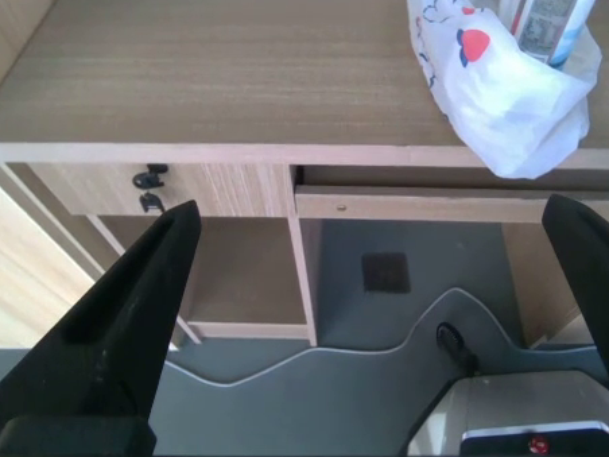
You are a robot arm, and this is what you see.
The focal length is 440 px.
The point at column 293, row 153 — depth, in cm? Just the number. 41.9
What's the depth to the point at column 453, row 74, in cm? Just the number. 34.8
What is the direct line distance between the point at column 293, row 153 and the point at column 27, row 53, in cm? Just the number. 33.4
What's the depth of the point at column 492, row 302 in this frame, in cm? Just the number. 101.3
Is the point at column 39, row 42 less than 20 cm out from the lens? No.
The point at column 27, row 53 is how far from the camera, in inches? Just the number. 19.9
